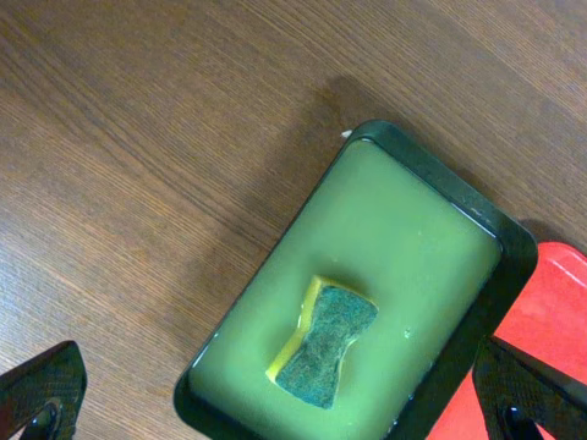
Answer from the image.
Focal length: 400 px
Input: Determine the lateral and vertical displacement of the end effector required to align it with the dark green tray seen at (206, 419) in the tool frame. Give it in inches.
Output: left: 2.3 inches; down: 8.0 inches
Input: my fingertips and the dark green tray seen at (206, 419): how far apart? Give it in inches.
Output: 9.9 inches
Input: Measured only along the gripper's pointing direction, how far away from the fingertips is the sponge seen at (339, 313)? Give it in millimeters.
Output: 179 millimeters
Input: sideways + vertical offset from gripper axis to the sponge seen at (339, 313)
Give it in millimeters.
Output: right: 45 millimeters; down: 132 millimeters
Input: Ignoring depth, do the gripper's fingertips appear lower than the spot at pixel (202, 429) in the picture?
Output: no
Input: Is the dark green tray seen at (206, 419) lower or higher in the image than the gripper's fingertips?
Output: lower
